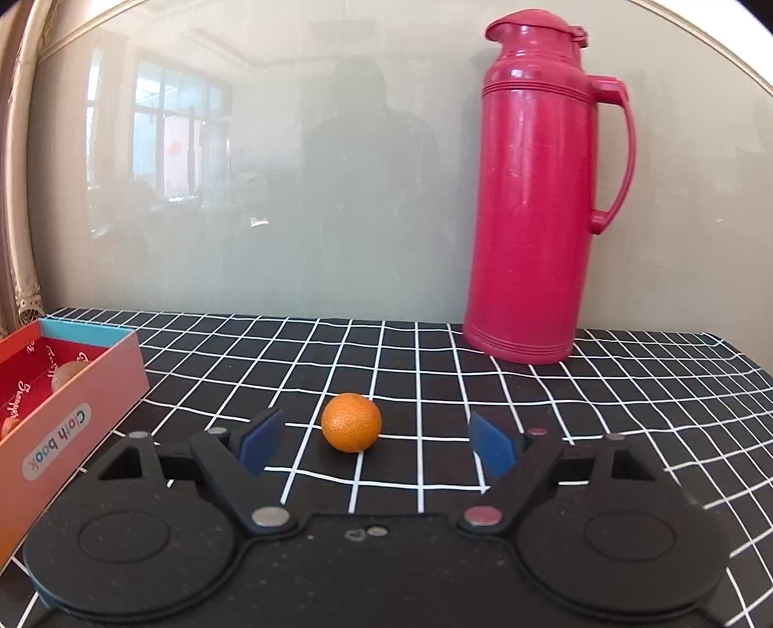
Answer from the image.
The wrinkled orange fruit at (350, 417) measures 3.8 centimeters across.
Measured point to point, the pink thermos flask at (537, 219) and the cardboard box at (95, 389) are 39.2 centimeters apart.
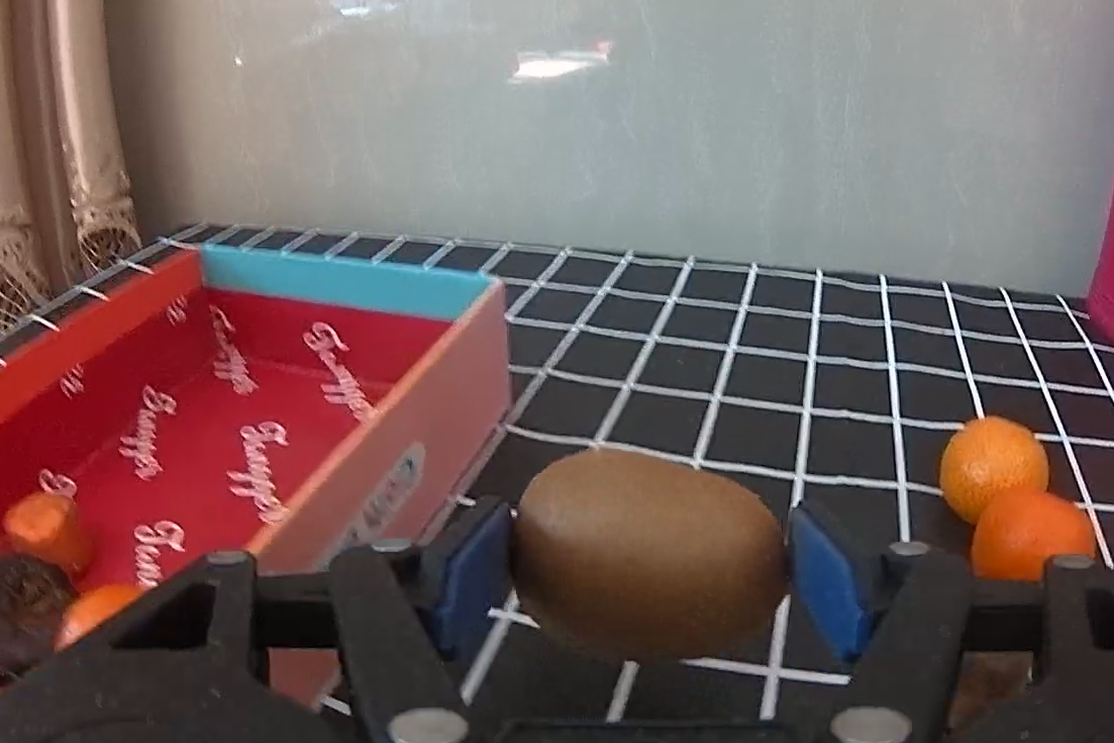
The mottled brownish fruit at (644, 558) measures 4.6 centimeters across.
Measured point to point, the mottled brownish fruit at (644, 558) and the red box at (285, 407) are 23.3 centimeters apart.
